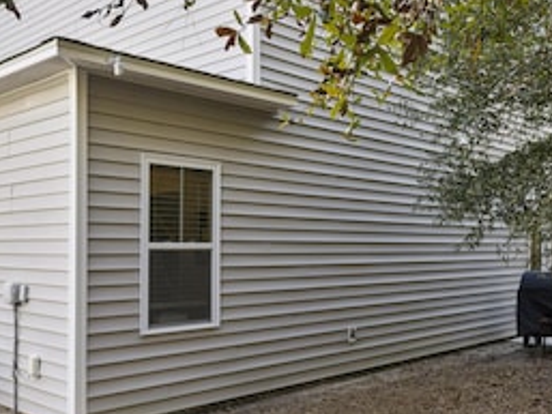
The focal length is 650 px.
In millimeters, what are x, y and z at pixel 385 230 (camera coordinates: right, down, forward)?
(1361, 299, 7773)

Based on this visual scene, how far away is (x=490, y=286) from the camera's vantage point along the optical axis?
9449 mm

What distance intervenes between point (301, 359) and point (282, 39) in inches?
131

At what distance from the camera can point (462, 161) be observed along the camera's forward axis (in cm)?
604

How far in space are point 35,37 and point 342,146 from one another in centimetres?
524

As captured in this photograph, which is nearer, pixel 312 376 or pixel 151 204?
pixel 151 204

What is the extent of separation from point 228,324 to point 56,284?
1.60 meters

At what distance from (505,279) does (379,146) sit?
3.62m

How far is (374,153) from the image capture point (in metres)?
7.70

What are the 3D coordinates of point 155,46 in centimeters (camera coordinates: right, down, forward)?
(-133, -181, 765)

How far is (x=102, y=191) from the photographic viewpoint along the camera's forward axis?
5347 millimetres

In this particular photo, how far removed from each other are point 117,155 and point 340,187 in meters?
2.73

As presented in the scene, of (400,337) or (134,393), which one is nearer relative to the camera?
(134,393)

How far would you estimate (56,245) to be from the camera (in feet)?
17.7

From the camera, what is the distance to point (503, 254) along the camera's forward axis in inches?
365

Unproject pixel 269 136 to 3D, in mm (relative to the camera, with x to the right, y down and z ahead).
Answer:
(-35, -694, 6546)

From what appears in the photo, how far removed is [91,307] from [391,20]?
3.72 meters

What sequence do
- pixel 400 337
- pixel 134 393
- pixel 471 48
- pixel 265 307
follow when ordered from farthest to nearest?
pixel 400 337, pixel 265 307, pixel 134 393, pixel 471 48

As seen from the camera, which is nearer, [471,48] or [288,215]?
[471,48]

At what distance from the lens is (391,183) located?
25.9 feet

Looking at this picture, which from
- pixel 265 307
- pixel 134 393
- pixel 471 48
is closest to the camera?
pixel 471 48

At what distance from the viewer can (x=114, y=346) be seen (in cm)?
534

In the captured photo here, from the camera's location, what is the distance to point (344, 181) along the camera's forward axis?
7.32m
